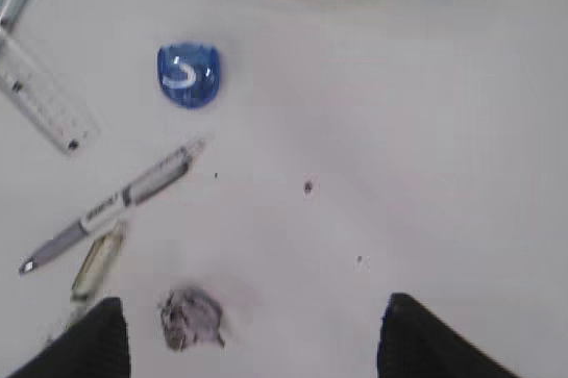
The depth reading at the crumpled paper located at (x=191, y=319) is 314 mm.
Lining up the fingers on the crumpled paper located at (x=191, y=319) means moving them 34 mm to the left and 121 mm down.
